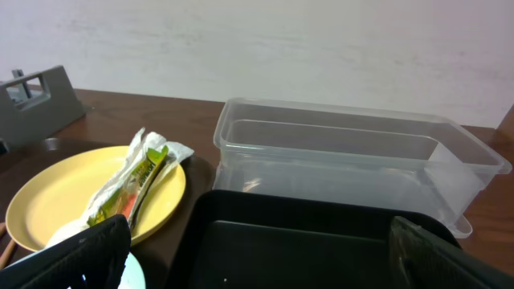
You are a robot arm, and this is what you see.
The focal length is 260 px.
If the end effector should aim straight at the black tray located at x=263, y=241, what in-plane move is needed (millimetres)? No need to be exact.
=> right 8 millimetres, down 147 millimetres
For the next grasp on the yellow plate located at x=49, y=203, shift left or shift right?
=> left
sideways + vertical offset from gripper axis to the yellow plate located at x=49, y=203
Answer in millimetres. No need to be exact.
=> left 244 millimetres, down 121 millimetres
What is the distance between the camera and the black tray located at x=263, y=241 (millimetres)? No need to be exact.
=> approx. 288 millimetres
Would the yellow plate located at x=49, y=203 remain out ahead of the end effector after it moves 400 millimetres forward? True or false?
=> false
